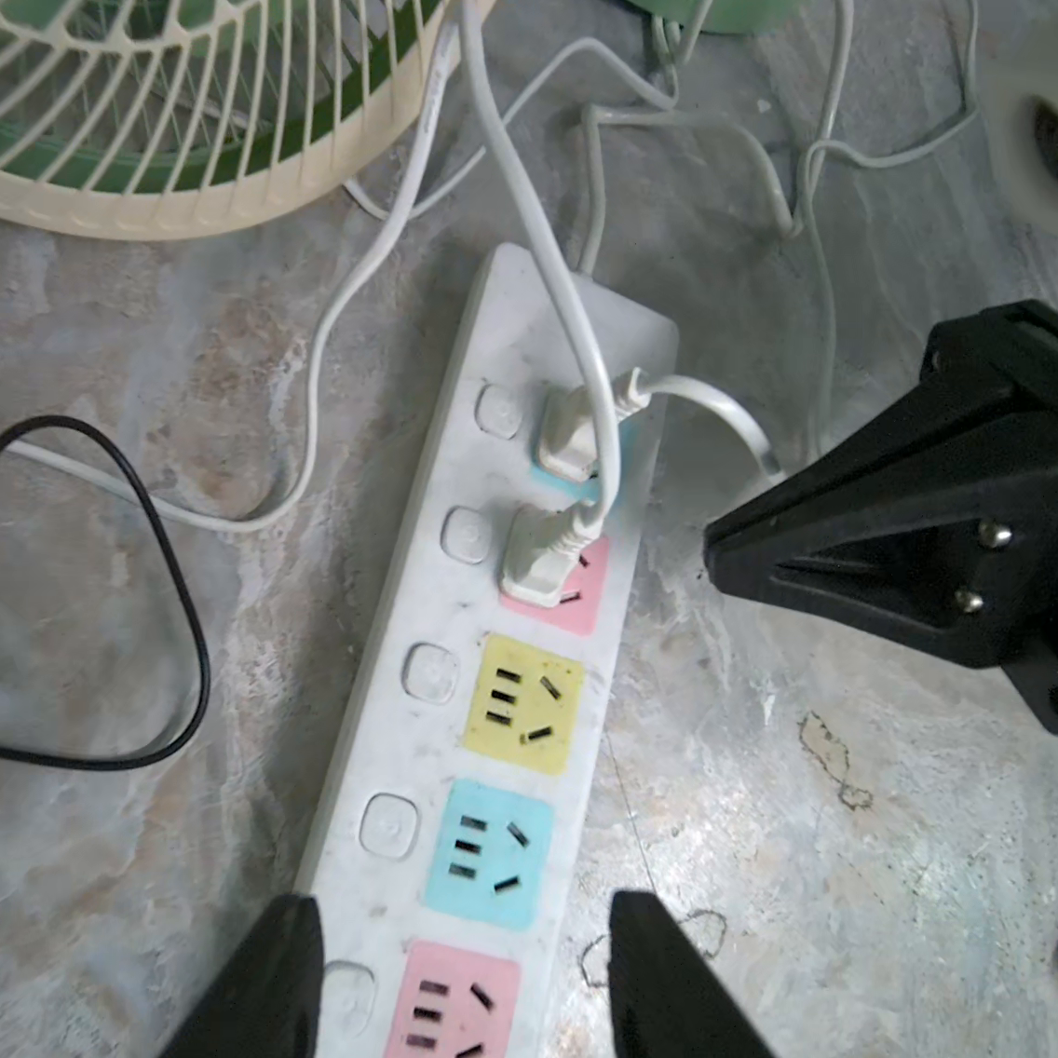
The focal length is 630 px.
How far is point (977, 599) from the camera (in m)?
0.161
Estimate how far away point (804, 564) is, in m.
0.179
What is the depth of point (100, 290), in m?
0.204
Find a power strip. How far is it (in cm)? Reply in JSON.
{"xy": [459, 781], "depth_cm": 18.3}
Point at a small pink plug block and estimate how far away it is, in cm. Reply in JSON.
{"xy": [459, 987], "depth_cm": 17.4}
